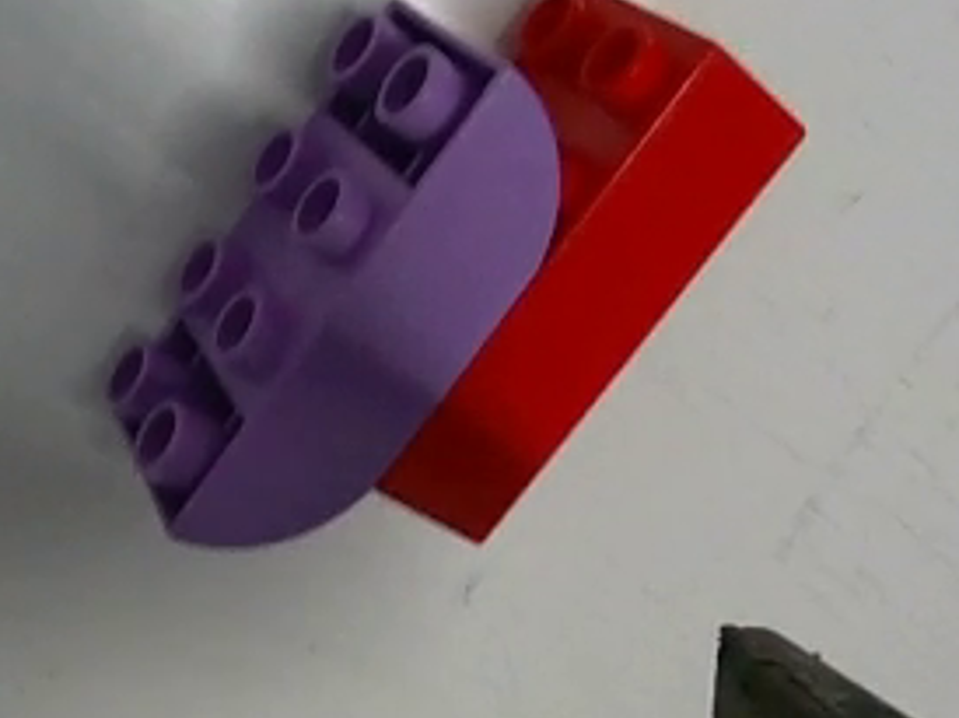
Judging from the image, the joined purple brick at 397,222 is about 62 millimeters long.
